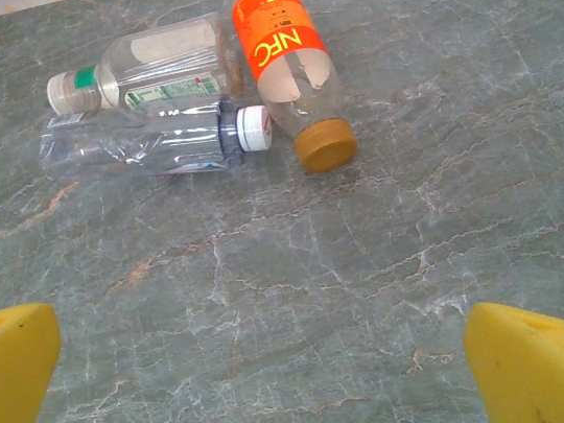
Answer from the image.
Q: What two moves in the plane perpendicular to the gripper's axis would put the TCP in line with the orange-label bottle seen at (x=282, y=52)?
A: 0.6 in right, then 0.8 in up.
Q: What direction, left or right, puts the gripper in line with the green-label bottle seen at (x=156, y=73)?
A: Left.
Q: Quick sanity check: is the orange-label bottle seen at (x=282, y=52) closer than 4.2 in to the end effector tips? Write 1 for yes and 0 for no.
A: 0
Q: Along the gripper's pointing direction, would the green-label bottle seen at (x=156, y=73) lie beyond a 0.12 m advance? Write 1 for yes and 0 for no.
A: 1
